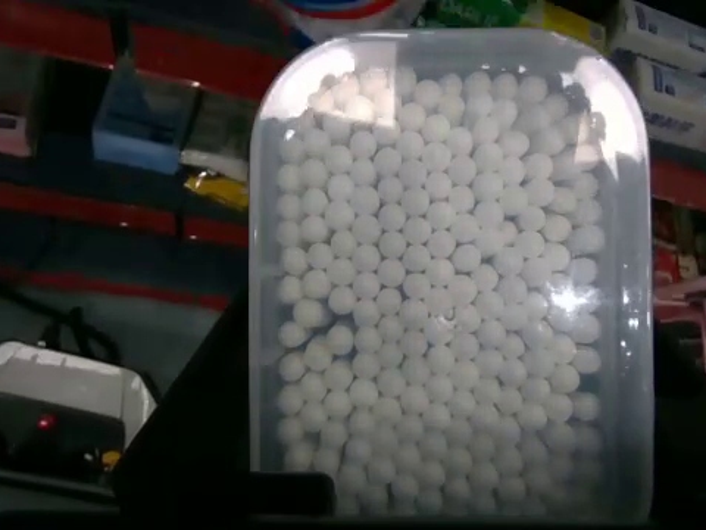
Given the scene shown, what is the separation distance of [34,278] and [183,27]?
0.938m

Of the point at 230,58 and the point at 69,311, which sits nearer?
the point at 230,58

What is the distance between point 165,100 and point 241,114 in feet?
0.370

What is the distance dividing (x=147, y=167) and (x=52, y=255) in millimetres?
501

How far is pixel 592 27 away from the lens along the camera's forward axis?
39.9 centimetres

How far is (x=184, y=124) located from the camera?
0.748 meters

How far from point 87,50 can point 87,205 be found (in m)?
0.448

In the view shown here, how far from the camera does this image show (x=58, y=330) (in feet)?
3.712

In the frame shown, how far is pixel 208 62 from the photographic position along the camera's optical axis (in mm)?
375

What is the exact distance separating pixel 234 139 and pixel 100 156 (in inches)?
7.84

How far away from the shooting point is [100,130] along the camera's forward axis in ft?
2.360

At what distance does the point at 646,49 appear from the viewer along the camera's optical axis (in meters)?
0.400

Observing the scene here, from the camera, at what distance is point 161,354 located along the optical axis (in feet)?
3.834

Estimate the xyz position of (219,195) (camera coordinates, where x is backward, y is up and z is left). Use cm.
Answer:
(-77.2, 11.0, 20.9)

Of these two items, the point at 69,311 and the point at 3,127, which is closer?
the point at 3,127

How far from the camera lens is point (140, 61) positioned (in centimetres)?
37.3

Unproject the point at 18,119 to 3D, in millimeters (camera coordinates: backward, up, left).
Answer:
(-709, 205, 473)

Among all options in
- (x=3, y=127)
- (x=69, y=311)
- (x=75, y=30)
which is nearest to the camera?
(x=75, y=30)

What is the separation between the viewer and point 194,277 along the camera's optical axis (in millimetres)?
1150

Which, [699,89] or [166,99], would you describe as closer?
[699,89]

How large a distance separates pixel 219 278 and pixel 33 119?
521 millimetres

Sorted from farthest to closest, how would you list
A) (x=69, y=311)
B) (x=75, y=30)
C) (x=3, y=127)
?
(x=69, y=311) → (x=3, y=127) → (x=75, y=30)

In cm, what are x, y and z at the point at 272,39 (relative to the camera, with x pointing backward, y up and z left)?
(-36.4, 17.0, 6.0)
